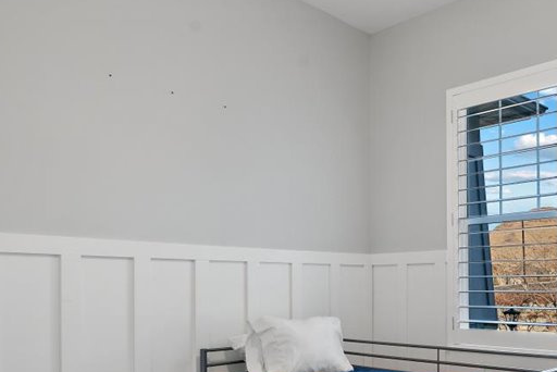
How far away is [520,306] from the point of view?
320 cm

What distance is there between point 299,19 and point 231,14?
0.54 metres

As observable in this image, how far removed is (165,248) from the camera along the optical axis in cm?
329

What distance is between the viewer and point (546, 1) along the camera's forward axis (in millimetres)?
3347

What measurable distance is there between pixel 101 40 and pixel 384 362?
254 centimetres

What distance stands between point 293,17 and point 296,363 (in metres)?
2.26

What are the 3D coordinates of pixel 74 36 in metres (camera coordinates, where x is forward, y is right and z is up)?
(3.20, -0.92, 0.68)

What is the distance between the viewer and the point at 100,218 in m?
3.14

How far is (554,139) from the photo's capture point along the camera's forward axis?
3.18 metres

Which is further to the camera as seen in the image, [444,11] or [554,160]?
[444,11]

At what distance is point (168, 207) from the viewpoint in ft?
11.0

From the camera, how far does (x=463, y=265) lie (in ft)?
11.7

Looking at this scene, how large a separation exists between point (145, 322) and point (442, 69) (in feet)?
7.95

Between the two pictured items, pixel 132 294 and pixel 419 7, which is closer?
pixel 132 294

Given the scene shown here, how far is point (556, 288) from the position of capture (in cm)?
303

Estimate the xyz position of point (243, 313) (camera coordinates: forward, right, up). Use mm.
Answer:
(3521, -197, -766)

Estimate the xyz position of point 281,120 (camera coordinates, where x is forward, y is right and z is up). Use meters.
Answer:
(3.91, 0.05, 0.40)

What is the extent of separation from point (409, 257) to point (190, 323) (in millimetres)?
1517

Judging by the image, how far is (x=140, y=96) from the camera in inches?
132

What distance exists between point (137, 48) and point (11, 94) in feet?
2.21

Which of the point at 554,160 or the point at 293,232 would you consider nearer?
the point at 554,160
